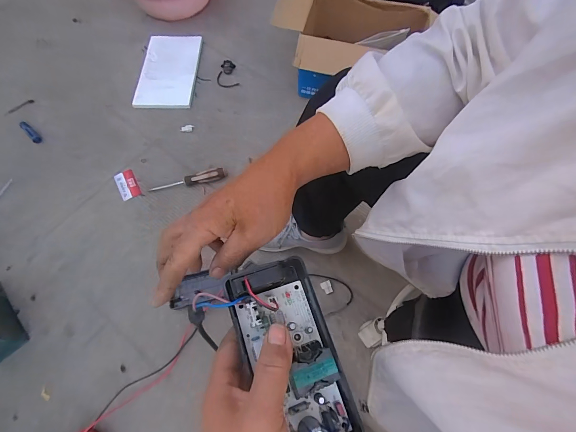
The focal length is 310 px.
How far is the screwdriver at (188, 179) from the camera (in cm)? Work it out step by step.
Opposite edges: (148, 191), (227, 171)
Real size parallel to the image plane ≈ 21.6 cm
Size in the image = √((227 - 148)² + (191 - 171)²) = 81 px
Depth = focal length × real size / size in the image = 310 × 21.6 / 81 = 82.7 cm
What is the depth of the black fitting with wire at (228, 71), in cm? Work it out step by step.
Opposite edges: (228, 59), (228, 88)
Real size parallel to the image plane ≈ 9.3 cm
Size in the image = 88 - 59 = 29 px
Depth = focal length × real size / size in the image = 310 × 9.3 / 29 = 99.4 cm
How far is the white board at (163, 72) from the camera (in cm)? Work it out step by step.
Opposite edges: (167, 35), (167, 108)
Real size parallel to the image plane ≈ 23.6 cm
Size in the image = 108 - 35 = 73 px
Depth = focal length × real size / size in the image = 310 × 23.6 / 73 = 100.2 cm
